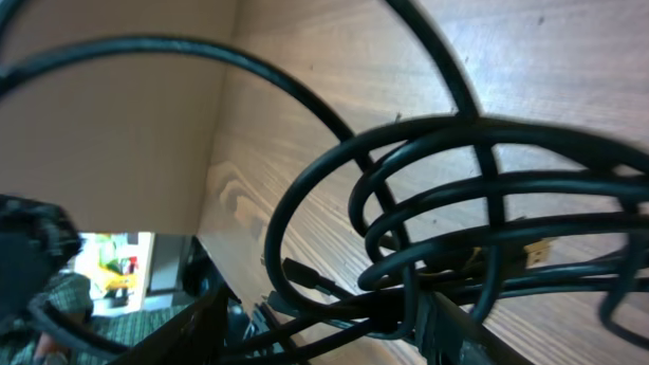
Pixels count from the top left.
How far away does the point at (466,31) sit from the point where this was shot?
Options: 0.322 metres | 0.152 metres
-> 0.322 metres
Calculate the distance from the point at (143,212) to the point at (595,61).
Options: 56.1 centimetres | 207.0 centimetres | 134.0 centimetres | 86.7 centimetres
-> 86.7 centimetres
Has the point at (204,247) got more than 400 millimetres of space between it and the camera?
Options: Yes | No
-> Yes
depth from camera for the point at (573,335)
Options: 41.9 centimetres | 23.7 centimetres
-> 23.7 centimetres
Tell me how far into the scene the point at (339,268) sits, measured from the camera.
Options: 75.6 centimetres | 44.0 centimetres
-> 44.0 centimetres
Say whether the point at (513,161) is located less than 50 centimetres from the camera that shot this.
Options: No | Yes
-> Yes
